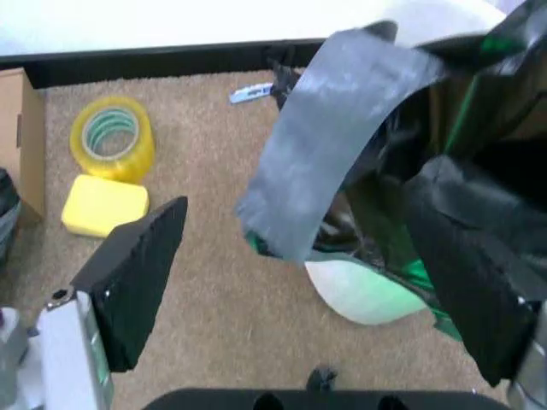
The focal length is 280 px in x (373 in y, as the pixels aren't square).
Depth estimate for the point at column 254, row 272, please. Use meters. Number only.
0.443
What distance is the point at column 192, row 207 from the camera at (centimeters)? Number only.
47.0
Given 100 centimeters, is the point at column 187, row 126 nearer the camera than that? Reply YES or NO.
YES
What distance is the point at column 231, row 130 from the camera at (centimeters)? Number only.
54.0
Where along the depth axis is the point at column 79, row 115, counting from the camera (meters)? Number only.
0.458
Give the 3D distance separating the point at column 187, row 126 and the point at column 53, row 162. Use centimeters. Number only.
22.7
